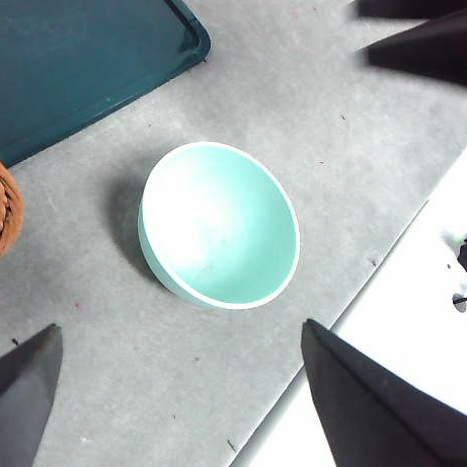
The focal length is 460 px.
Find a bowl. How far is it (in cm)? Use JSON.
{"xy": [220, 225], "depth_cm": 37.6}
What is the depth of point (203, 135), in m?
0.402
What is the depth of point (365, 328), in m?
0.400
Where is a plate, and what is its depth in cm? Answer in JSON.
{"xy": [23, 52], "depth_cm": 35.1}
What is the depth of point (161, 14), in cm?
42.8
